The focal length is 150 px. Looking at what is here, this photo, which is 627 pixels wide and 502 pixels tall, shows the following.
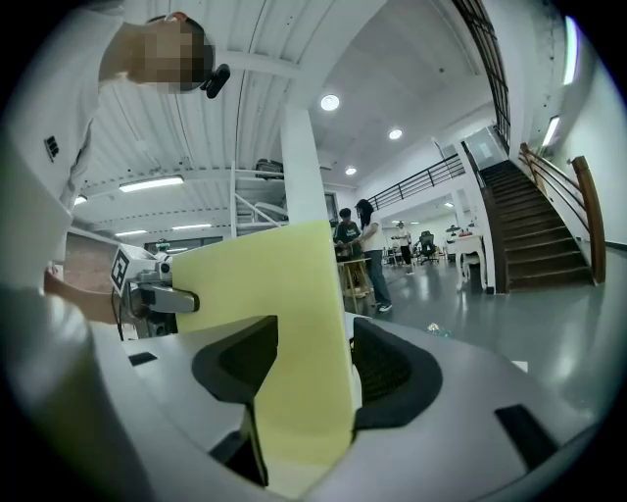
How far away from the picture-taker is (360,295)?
7.832 feet

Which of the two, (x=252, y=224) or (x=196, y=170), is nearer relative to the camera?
(x=252, y=224)

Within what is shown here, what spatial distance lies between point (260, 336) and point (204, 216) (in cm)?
509.5

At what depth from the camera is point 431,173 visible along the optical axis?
4.425 meters

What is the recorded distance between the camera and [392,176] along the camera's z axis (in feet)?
19.697

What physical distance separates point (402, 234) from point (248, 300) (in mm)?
5620

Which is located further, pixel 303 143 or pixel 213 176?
pixel 213 176

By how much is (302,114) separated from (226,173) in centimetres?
186.6

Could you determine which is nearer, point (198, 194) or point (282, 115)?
point (282, 115)

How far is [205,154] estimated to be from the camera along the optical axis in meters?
1.827

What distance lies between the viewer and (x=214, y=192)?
9.861ft

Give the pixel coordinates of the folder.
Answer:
(284, 342)

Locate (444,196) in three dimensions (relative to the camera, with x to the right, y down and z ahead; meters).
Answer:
(4.605, -1.726, 4.174)

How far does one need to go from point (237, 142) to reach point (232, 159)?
1.379ft

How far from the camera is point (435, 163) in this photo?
428.6 cm

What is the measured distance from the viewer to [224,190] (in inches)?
120.20

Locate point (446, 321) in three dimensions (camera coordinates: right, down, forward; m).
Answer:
(1.328, 0.773, 1.115)

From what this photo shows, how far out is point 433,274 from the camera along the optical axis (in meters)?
2.973
